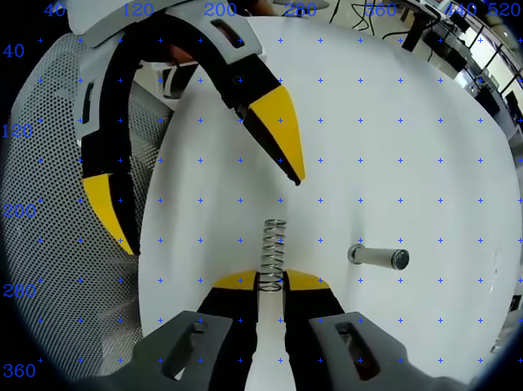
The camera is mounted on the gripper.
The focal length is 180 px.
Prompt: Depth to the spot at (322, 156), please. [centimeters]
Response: 14.8 centimeters

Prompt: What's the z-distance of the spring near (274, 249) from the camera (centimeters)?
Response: 12.8 centimeters

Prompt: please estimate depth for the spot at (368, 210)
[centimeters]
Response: 13.5 centimeters

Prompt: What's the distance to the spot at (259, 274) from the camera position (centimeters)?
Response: 10.8 centimeters

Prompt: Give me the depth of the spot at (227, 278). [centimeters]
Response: 9.4 centimeters

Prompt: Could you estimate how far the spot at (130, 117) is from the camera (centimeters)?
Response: 13.0 centimeters

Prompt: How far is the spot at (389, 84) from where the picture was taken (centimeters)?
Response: 17.4 centimeters

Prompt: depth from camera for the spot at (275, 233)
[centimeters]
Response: 12.9 centimeters

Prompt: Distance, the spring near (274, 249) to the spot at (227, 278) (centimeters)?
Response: 4.5 centimeters

